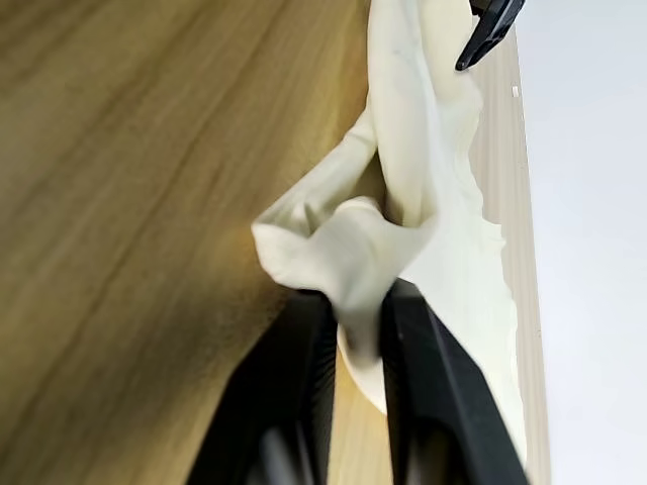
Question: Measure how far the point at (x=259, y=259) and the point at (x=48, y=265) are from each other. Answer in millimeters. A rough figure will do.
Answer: ~48 millimetres

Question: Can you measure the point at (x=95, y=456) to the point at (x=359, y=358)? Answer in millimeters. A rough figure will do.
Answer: ~66 millimetres

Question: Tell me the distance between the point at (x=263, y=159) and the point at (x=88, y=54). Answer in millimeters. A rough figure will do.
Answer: ~48 millimetres

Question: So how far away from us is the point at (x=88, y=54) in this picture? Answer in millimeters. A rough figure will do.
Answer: ~74 millimetres

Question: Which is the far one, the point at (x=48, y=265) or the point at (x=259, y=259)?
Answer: The point at (x=259, y=259)

